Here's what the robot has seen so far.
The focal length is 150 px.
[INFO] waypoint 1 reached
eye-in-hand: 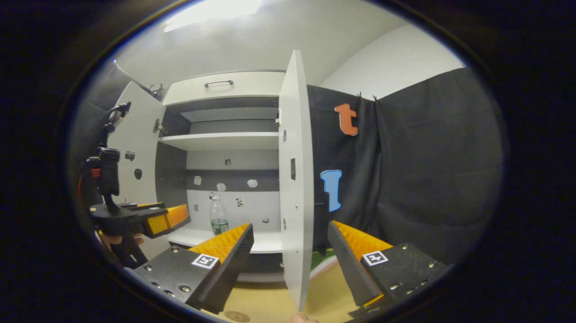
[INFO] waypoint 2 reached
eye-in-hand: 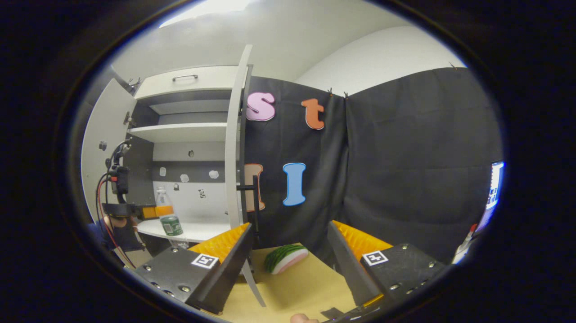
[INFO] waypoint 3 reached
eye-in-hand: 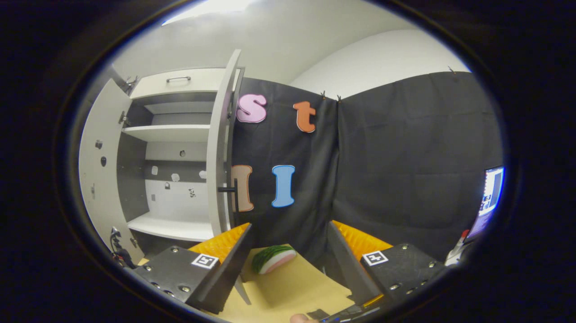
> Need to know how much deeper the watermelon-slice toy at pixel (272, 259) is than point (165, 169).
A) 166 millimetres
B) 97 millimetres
B) 97 millimetres
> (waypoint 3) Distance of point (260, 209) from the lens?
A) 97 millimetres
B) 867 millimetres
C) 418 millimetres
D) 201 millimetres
B) 867 millimetres
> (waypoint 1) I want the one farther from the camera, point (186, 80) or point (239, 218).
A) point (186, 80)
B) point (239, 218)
B) point (239, 218)
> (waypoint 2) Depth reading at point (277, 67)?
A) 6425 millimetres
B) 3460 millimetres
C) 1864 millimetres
C) 1864 millimetres
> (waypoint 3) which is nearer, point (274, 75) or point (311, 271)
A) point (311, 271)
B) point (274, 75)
A) point (311, 271)
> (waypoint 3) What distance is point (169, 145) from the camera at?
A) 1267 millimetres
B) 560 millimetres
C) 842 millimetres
B) 560 millimetres
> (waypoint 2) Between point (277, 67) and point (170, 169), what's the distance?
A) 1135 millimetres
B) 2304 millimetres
B) 2304 millimetres
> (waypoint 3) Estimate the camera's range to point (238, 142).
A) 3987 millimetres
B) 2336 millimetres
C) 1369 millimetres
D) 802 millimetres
D) 802 millimetres
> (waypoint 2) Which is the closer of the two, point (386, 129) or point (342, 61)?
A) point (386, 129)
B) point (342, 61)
A) point (386, 129)
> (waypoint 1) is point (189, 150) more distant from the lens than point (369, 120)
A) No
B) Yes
A) No
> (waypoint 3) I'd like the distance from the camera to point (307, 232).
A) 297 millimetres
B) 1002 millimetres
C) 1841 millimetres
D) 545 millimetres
B) 1002 millimetres
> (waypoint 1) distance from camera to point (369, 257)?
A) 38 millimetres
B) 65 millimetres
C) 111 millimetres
B) 65 millimetres
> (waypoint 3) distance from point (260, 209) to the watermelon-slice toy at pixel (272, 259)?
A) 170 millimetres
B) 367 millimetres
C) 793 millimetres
B) 367 millimetres
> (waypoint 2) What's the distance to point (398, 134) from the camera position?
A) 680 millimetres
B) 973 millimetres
A) 680 millimetres
